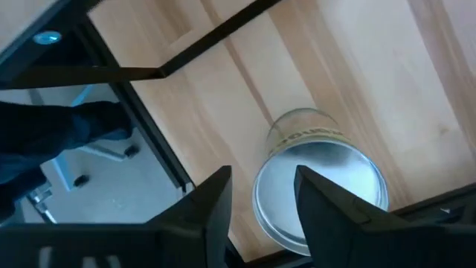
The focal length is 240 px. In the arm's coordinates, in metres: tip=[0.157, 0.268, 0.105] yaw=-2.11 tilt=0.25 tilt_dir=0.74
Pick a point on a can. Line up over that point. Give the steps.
Can: pixel (308, 142)
Spot straight below the gripper: (281, 125)
Error right in the image ≈ 0.020 m
Error up in the image ≈ 0.007 m (measured in the arm's xy plane; from this camera angle, the point appears below the landing spot)
Image right, in the arm's axes = (cos(yaw), sin(yaw)) = (cos(-2.11), sin(-2.11)) = (-0.513, -0.858)
Image up, in the arm's axes = (-sin(yaw), cos(yaw)) = (0.858, -0.513)
Move = error right * image right + error up * image up = 0.020 * (-0.513, -0.858) + 0.007 * (0.858, -0.513) = (-0.004, -0.021) m
Goal = tip + move = (0.157, 0.268) + (-0.004, -0.021) = (0.153, 0.247) m
Distance to move = sqrt((-0.004)^2 + (-0.021)^2) = 0.021 m
Lined up before the move (within 0.02 m)? 0.021 >= 0.02, so no
